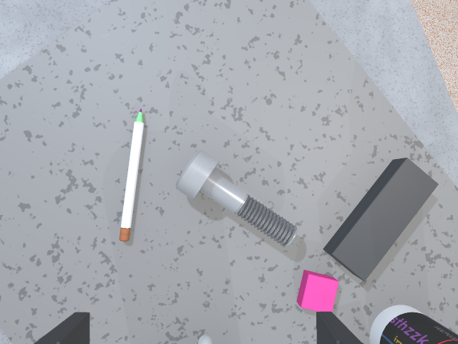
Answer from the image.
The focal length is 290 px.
[INFO] the block at 317,292 forward offset from fingertips along the gripper's pointing direction: 12.0 cm
[INFO] the block at 381,217 position wrt fingertips: Right by 13.6 cm, then up by 3.1 cm, then forward by 11.7 cm
[INFO] sideways move to the bolt: Right by 1.4 cm
[INFO] the pen offset from the gripper tips along pointing direction: 12.1 cm
[INFO] the pen in-plane gripper correction: Left by 6.8 cm, then up by 6.3 cm
[INFO] L/R of the block at 317,292 w.r.t. gripper: Right
